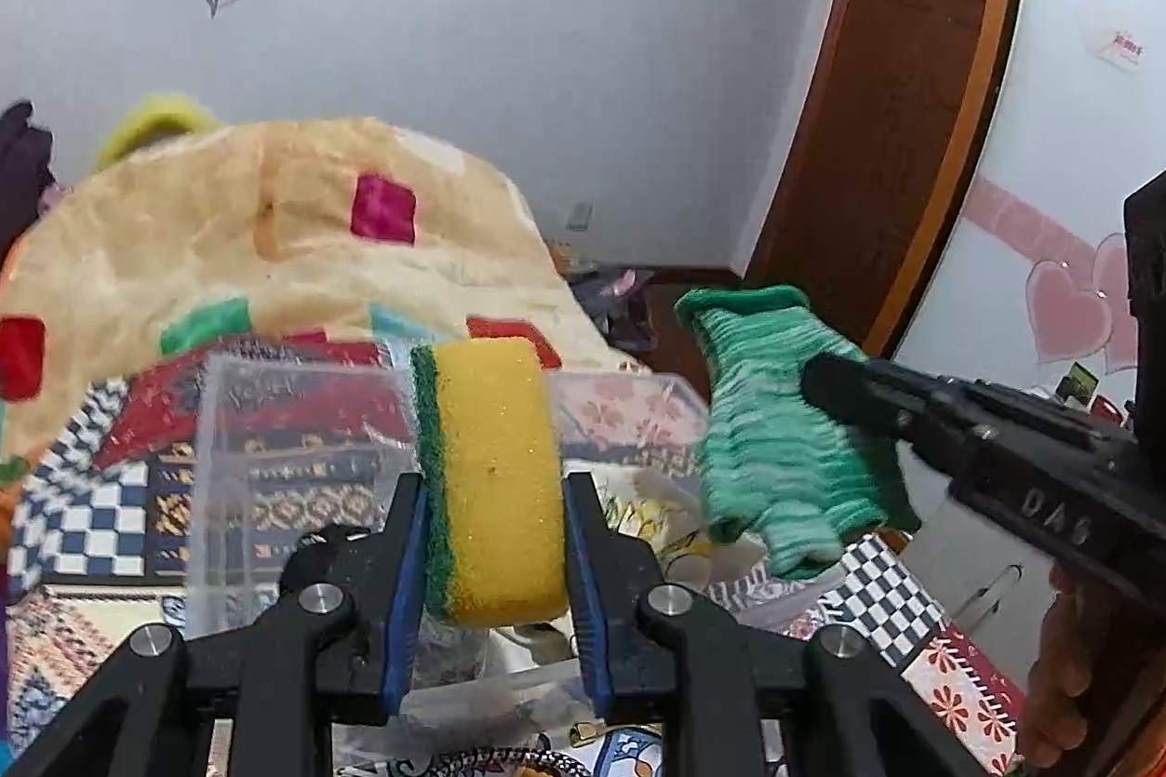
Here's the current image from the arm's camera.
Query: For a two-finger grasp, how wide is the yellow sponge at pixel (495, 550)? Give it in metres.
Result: 0.03 m
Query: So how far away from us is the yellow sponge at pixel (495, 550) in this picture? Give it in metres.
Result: 0.10 m
